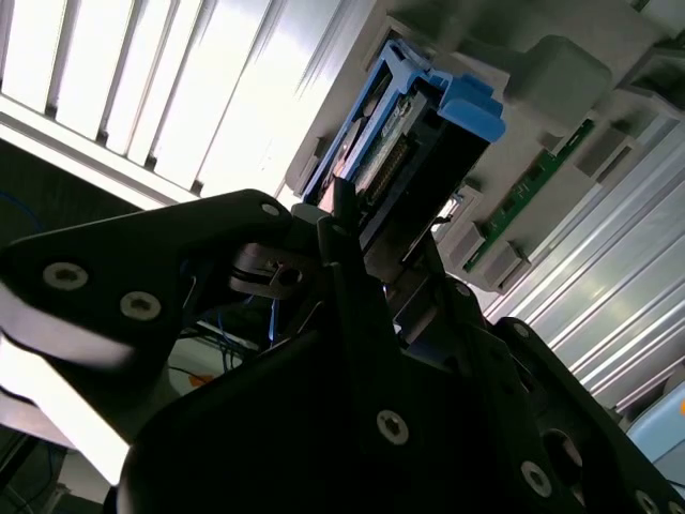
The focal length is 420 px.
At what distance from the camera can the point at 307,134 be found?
31.1 cm

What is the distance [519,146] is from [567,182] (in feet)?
0.162

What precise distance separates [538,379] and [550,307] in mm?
310

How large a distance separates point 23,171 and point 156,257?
1.471 metres

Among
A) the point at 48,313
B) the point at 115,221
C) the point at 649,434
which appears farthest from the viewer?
the point at 649,434

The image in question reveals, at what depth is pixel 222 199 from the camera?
0.106 meters

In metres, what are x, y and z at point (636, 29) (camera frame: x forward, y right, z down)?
(0.265, 0.187, -0.142)

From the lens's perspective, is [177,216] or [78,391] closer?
[78,391]

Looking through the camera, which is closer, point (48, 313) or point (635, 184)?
point (48, 313)

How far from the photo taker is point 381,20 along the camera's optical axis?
0.269 metres

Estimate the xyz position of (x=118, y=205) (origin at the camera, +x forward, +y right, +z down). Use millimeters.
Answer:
(1257, -665, -147)

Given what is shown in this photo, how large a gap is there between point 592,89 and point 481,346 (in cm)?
12.2

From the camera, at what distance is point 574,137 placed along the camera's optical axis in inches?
10.98

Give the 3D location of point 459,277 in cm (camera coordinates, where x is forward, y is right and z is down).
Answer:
(36.6, 10.2, 2.0)

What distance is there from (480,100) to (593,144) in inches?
9.06

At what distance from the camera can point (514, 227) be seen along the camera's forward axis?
13.28 inches

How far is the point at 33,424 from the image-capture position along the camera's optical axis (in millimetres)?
79

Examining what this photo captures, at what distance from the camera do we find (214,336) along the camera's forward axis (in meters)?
1.262

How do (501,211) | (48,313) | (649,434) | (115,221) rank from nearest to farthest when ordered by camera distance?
(48,313) → (115,221) → (501,211) → (649,434)

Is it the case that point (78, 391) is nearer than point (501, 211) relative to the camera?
Yes

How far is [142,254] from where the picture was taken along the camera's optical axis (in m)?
0.079

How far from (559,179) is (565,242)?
62 mm

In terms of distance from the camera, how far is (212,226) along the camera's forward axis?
0.095 metres
